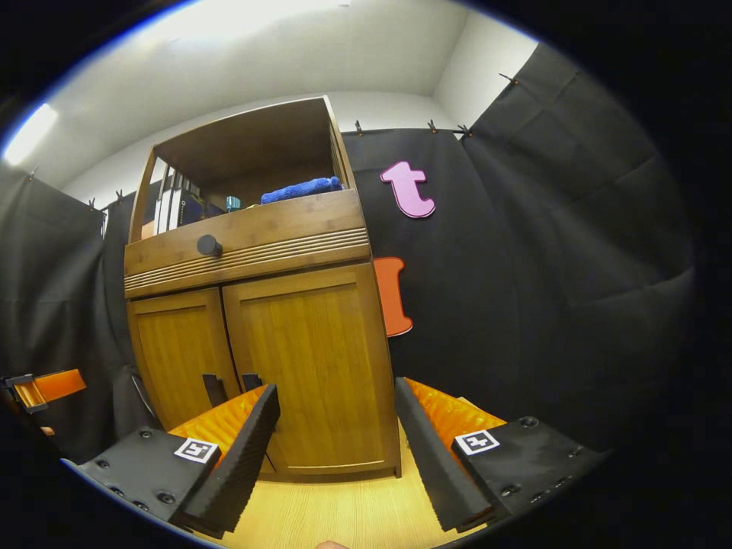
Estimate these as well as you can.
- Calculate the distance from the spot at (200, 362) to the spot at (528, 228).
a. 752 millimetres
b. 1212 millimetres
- b
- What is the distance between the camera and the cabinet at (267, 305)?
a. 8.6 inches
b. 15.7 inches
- b
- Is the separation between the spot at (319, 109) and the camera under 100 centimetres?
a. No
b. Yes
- b
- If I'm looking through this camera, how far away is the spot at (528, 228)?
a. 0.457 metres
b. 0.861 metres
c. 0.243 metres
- b
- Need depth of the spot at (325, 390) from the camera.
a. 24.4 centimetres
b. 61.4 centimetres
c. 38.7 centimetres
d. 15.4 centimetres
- c
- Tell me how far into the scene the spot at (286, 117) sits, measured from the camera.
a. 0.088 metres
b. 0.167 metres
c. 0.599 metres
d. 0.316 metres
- c
